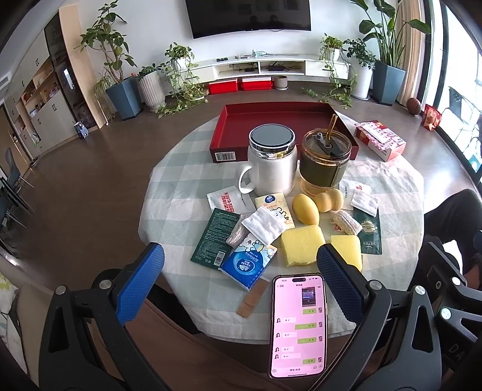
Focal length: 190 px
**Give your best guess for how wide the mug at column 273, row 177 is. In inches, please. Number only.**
3.3

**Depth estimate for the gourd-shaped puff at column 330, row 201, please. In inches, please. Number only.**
11.6

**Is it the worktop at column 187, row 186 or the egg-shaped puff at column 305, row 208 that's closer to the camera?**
egg-shaped puff

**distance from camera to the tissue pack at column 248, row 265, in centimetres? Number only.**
24.9

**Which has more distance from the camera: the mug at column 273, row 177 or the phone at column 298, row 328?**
mug

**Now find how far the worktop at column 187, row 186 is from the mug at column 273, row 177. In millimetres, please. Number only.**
198

